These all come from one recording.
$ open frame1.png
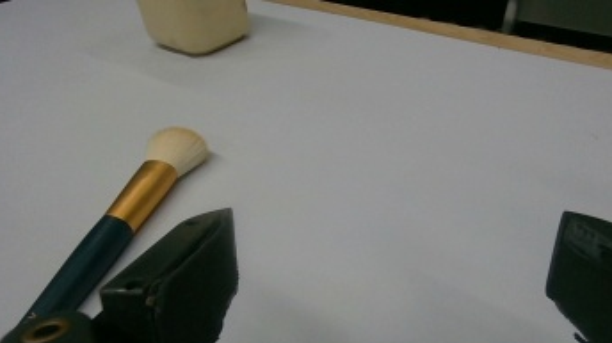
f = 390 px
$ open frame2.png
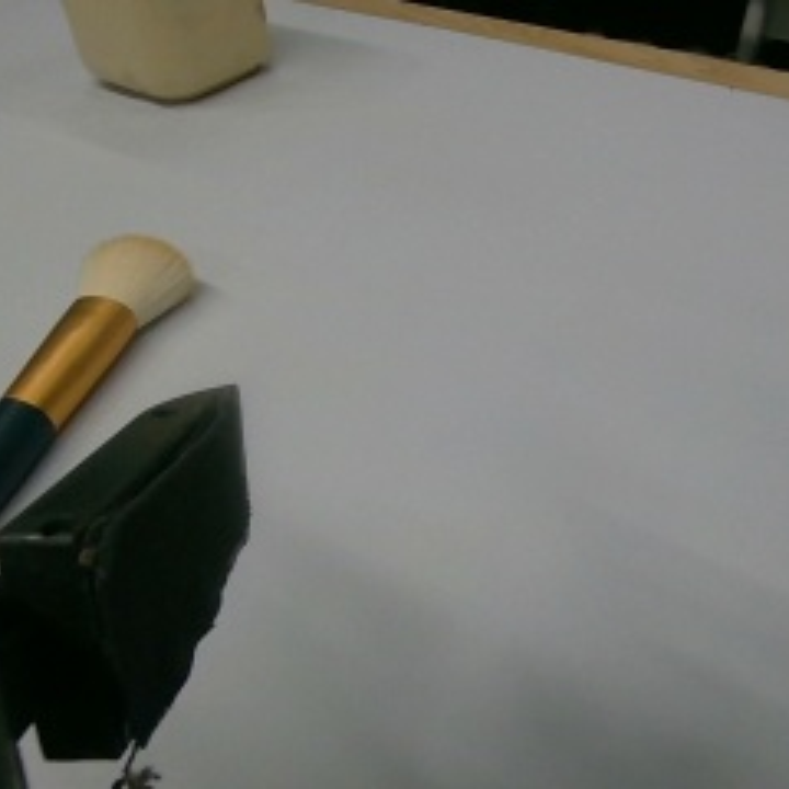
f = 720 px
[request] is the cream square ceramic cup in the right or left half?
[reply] Left
